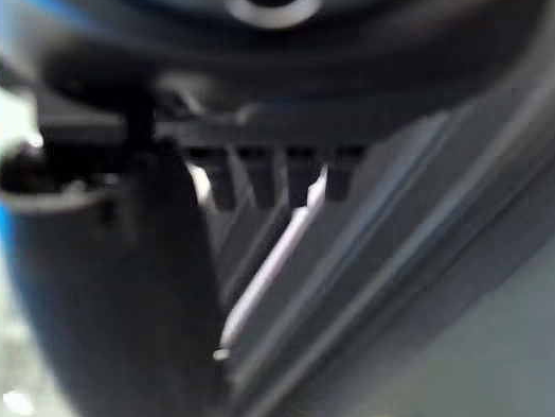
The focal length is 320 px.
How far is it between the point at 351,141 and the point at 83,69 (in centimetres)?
4.8

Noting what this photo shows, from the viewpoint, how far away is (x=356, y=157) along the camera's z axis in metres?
0.10

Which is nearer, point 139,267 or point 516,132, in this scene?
point 139,267

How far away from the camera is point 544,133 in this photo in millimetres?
282

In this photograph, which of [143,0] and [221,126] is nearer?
[143,0]

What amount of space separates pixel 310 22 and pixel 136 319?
0.202 feet

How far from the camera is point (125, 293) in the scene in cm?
6.2

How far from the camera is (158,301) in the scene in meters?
0.07

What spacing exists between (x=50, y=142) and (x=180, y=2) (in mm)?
36

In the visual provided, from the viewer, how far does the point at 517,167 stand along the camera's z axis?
30.0 cm

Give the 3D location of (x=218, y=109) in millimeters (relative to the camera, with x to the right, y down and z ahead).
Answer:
(-11, -18, 59)

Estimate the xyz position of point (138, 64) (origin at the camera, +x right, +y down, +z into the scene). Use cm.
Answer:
(-2.0, -2.1, 4.7)

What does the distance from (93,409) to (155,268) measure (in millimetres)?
38

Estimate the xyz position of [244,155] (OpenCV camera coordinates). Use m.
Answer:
(-0.011, -0.017, 0.104)

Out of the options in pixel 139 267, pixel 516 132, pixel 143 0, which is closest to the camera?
pixel 143 0

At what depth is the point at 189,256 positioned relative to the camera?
0.07 meters

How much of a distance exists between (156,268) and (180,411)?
0.04m

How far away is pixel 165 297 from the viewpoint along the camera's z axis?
2.68 inches

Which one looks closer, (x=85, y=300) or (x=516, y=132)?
(x=85, y=300)

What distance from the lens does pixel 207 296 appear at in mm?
80

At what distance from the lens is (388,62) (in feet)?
0.15

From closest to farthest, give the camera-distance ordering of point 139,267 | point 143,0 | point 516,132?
point 143,0
point 139,267
point 516,132

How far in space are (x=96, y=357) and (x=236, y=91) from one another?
0.06 metres
